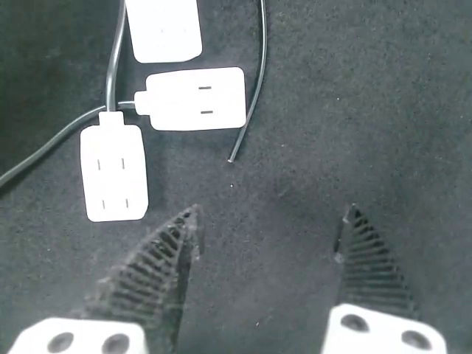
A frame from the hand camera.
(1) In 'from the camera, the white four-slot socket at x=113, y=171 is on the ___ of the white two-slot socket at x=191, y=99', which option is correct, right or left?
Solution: left
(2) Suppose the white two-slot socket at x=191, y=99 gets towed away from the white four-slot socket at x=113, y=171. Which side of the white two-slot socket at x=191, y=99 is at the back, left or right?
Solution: left
